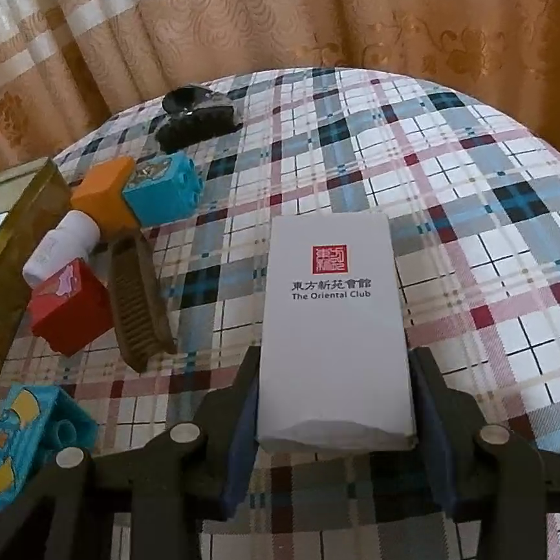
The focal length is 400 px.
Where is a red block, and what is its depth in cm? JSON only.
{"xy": [71, 312], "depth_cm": 16.8}
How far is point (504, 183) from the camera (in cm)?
18.7
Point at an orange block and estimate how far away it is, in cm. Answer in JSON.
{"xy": [99, 193], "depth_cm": 21.3}
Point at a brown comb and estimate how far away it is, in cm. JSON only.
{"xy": [139, 312], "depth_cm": 17.3}
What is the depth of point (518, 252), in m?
0.158
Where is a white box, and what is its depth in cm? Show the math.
Pixel: (333, 350)
Endpoints: (262, 332), (403, 332)
Size in pixels = 403 - 262 = 141 px
True size ≈ 3.9 cm
Depth = focal length × true size / size in pixels = 400 × 3.9 / 141 = 11.1 cm
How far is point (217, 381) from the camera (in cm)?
15.5
